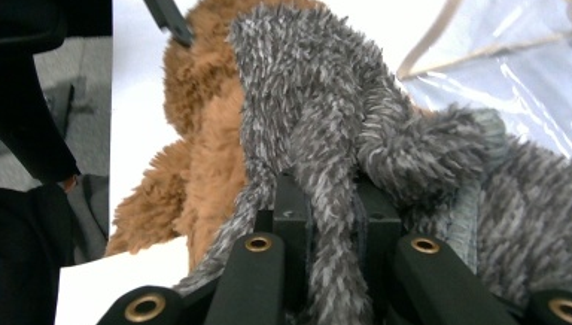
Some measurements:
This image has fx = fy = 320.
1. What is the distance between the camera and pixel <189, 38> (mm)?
Approximately 184 mm.
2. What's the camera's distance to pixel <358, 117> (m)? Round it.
Somewhere near 0.10 m.
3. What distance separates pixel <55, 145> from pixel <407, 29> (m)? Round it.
Looks like 0.50 m.
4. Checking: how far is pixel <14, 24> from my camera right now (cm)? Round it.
That's 34 cm.
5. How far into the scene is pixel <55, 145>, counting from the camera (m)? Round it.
Approximately 0.47 m.
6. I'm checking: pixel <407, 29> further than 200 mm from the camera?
yes
